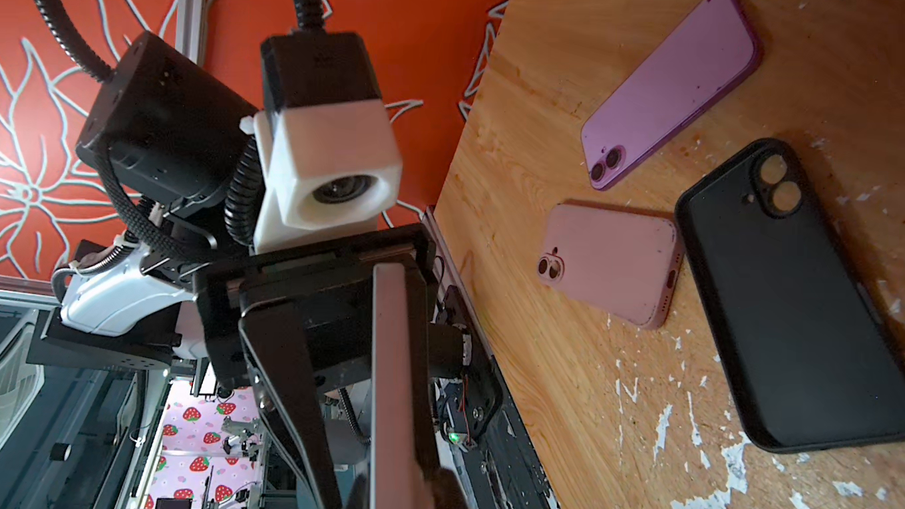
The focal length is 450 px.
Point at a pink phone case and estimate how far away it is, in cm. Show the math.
Location: (613, 255)
Endpoints: (597, 306), (622, 211)
Size in the image = √((622 − 597)² + (306 − 211)²) = 98 px
Physical size ≈ 7.3 cm
Depth = focal length × physical size / size in the image = 450 × 7.3 / 98 = 33.5 cm
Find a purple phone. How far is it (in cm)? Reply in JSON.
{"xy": [706, 58], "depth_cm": 30.4}
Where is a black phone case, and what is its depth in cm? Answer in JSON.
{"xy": [816, 374], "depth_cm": 21.7}
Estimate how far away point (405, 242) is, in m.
0.204
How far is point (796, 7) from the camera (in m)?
0.260
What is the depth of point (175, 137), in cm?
19.4
